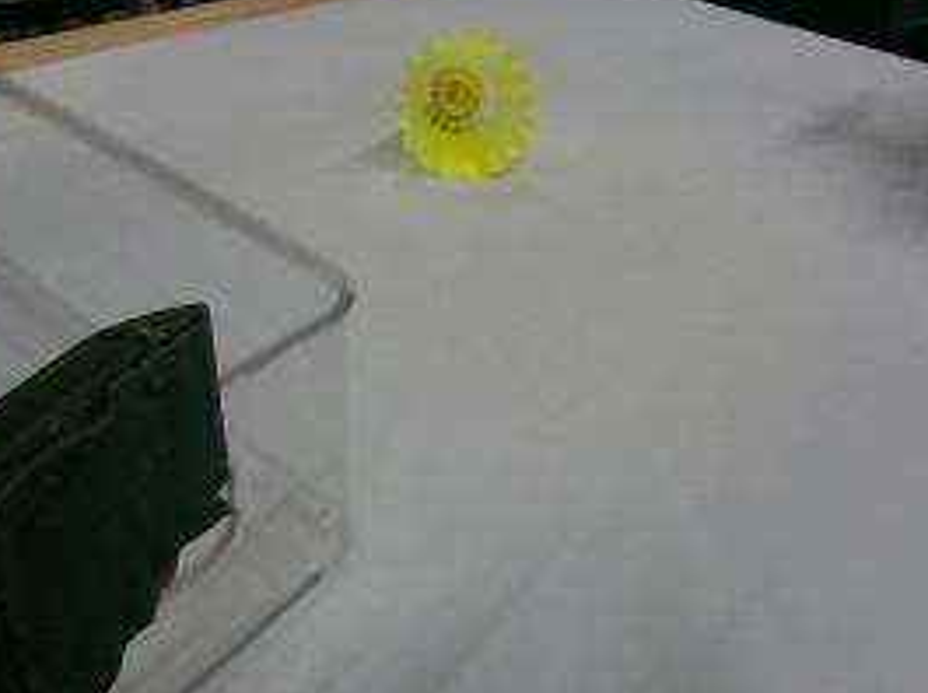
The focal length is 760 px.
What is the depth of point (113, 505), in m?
0.069
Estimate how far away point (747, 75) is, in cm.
50.0
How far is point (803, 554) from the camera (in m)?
0.205
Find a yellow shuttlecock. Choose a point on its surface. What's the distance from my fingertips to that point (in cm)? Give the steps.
Where the fingertips would meet: at (594, 351), depth ≈ 11.2 cm
Yellow shuttlecock: at (467, 92), depth ≈ 34.2 cm
Ahead = object depth − fingertip depth = 34.2 − 11.2 = 23.0 cm
Right of the fingertips ≈ -3.5 cm
Down from the fingertips ≈ -10.3 cm
Straight-line distance = √(ahead² + right² + down²) = √(23.0² + (-3.5)² + (-10.3)²) = 25.4 cm
